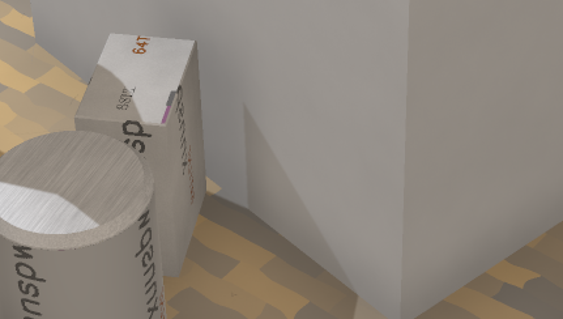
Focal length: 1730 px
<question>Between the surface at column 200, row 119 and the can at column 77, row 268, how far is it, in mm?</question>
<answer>163</answer>
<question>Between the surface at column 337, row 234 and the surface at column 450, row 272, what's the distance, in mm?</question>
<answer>55</answer>
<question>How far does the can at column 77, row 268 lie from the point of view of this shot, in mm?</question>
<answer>703</answer>
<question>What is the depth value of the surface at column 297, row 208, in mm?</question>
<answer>830</answer>
